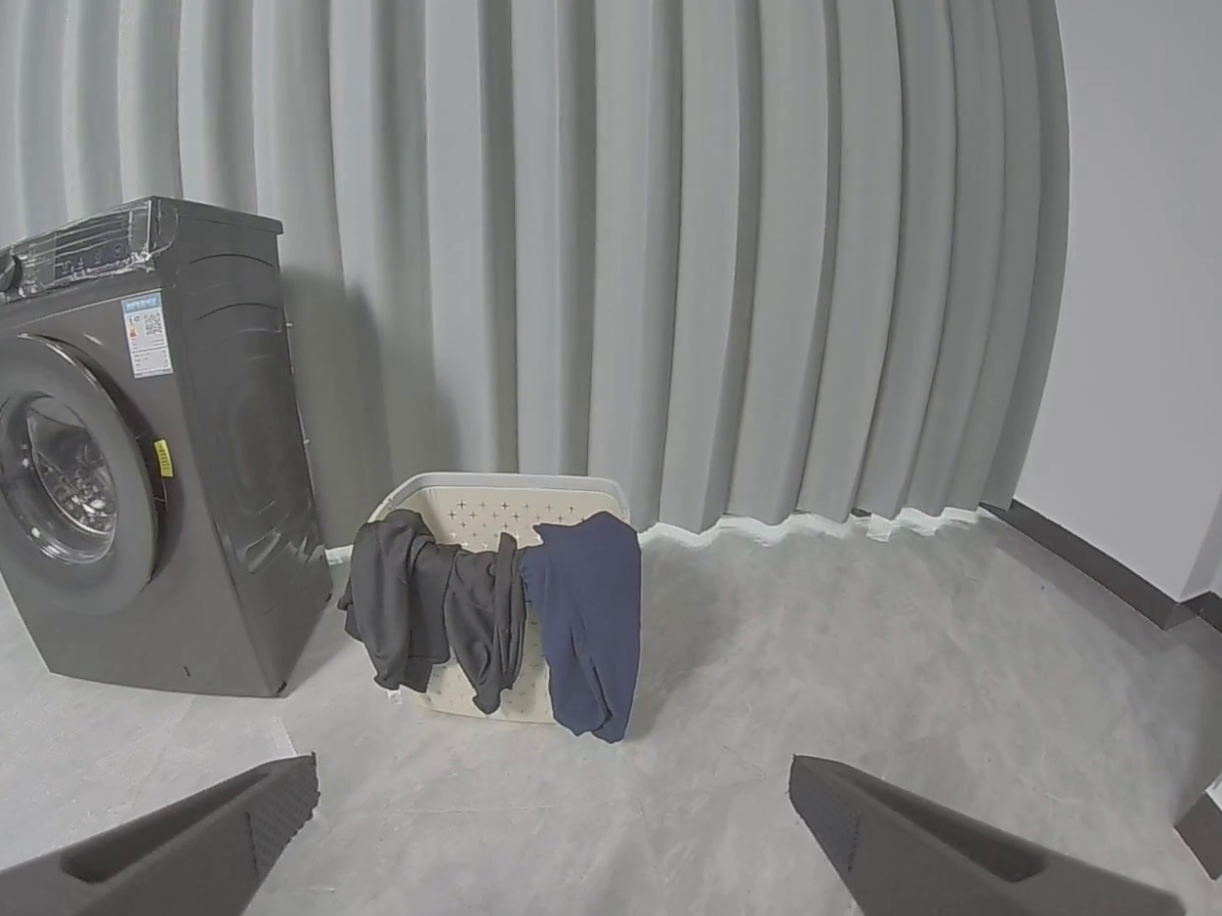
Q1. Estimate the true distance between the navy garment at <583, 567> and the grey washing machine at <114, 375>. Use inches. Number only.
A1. 27.7

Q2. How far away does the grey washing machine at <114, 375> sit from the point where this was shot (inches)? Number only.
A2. 22.6

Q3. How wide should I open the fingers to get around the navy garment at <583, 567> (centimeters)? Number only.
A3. 12.7

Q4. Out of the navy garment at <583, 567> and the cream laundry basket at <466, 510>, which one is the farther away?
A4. cream laundry basket

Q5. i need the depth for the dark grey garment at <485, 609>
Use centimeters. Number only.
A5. 66.9

